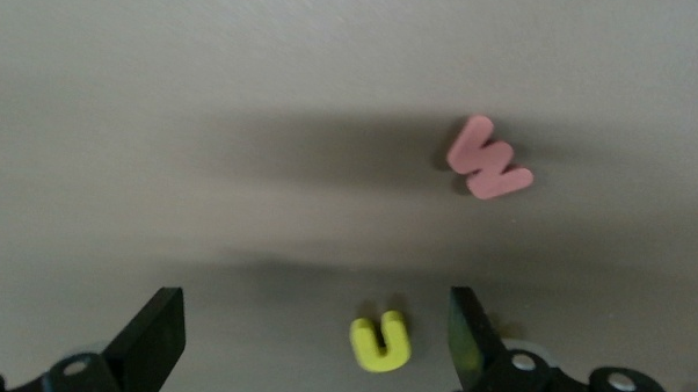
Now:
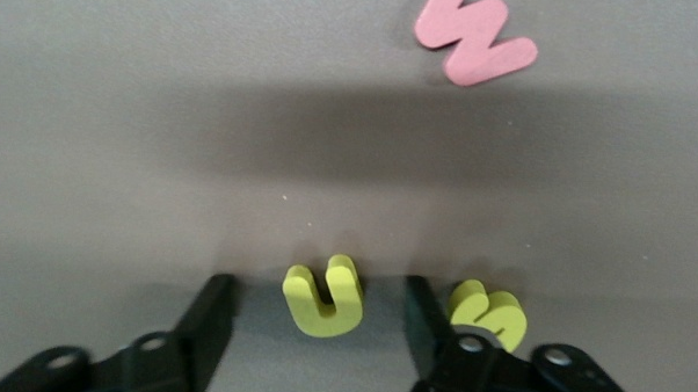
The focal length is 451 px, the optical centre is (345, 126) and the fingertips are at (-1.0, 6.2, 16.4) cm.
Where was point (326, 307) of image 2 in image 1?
[381, 349]
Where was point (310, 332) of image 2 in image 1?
[369, 368]
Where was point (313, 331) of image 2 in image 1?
[372, 367]
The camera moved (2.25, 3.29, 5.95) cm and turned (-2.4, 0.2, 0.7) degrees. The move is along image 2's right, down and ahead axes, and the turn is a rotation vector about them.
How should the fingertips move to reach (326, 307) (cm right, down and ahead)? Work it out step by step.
Same point in image 1: (381, 349)
Lens distortion: small
With the camera's turn undone = (381, 349) rotated by (2.4, -0.2, -0.7) degrees = (381, 325)
Parallax in x = 381 - 326 = 55 px
Pixels from centre = 381 - 345 = 36 px
Depth = (focal length * move right - pixels from centre * move ahead) / parallax = (451 * 2.25 - 36 * 5.95) / 55 = (1014.75 - 214.2) / 55 = 800.55 / 55 = 14.6 cm
Right of the camera = (x - centre x) * depth / focal length = (326 - 345) * 14.6 / 451 = -0.6 cm
Down from the camera = (y - centre y) * depth / focal length = (307 - 126) * 14.6 / 451 = 5.9 cm
From the fingertips = (right, down, depth) - fingertips = (-0.6, 5.9, 14.6) - (-1.0, 6.2, 16.4) = (0.4, -0.3, -1.8) cm
Is that point where the fingertips would close? yes
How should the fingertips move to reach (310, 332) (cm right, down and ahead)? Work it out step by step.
Same point in image 1: (369, 368)
Lens distortion: small
With the camera's turn undone = (369, 368) rotated by (2.4, -0.2, -0.7) degrees = (370, 344)
Parallax in x = 370 - 310 = 60 px
Pixels from centre = 370 - 345 = 25 px
Depth = (focal length * move right - pixels from centre * move ahead) / parallax = (451 * 2.25 - 25 * 5.95) / 60 = (1014.75 - 148.75) / 60 = 866 / 60 = 14.4 cm
Right of the camera = (x - centre x) * depth / focal length = (310 - 345) * 14.4 / 451 = -1.1 cm
Down from the camera = (y - centre y) * depth / focal length = (332 - 126) * 14.4 / 451 = 6.6 cm
From the fingertips = (right, down, depth) - fingertips = (-1.1, 6.6, 14.4) - (-1.0, 6.2, 16.4) = (-0.1, 0.4, -2.0) cm
Is that point where the fingertips would close? yes
